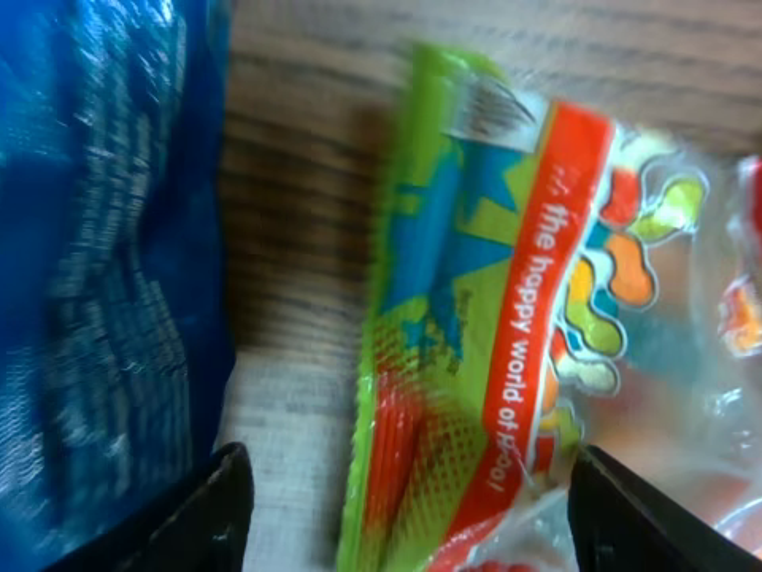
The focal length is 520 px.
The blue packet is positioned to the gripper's left.
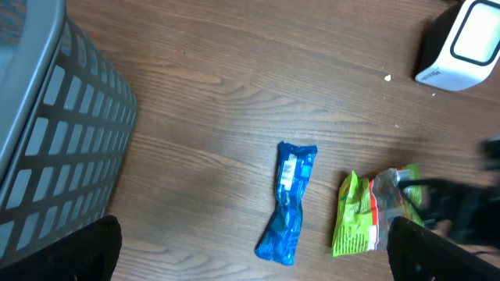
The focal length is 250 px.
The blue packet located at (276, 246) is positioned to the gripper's right.
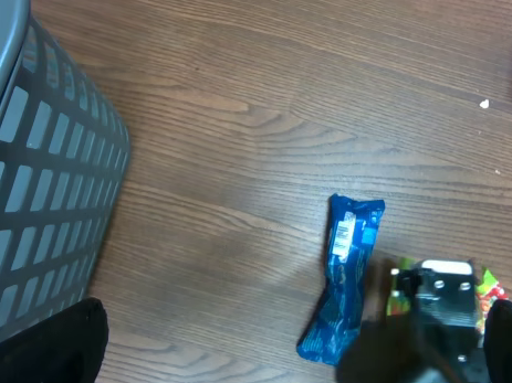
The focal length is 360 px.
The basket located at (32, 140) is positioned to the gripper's left.
